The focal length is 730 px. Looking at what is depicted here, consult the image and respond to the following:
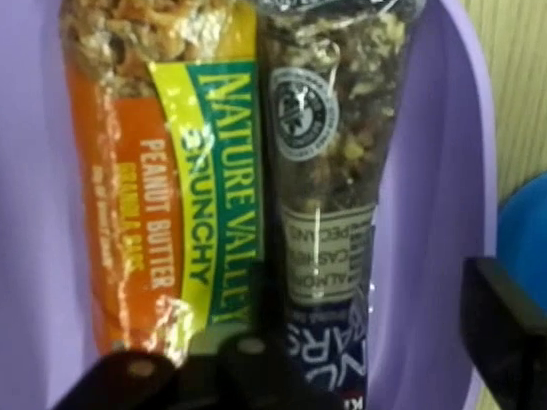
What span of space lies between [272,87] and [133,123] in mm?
32

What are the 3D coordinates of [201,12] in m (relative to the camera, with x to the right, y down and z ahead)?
(-0.016, -0.042, 0.161)

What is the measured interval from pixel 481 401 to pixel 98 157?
0.18m

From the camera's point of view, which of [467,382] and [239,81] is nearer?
[239,81]

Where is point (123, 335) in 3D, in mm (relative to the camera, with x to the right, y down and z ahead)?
(-37, 32, 176)

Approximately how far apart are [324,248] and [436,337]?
7.4 centimetres

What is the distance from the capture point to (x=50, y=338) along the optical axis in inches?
7.71

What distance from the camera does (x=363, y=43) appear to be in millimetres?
162

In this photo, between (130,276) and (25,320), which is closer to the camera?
(130,276)

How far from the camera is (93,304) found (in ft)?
0.59

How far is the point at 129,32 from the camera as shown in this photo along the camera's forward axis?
158 millimetres

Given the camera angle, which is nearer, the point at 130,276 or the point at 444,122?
the point at 130,276

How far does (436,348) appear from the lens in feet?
0.77

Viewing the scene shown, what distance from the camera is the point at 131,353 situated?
124mm

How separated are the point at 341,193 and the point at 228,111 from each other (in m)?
0.03

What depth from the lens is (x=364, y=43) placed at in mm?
162

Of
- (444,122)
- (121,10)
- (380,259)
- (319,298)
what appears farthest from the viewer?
(380,259)

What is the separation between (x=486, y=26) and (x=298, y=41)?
84 mm

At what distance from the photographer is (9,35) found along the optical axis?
173 mm

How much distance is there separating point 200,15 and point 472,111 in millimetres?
79

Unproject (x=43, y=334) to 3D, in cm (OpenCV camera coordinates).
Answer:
(-6.2, 3.5, 19.5)

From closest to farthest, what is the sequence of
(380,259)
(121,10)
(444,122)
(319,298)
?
(121,10), (319,298), (444,122), (380,259)

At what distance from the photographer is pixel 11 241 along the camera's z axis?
0.610 ft
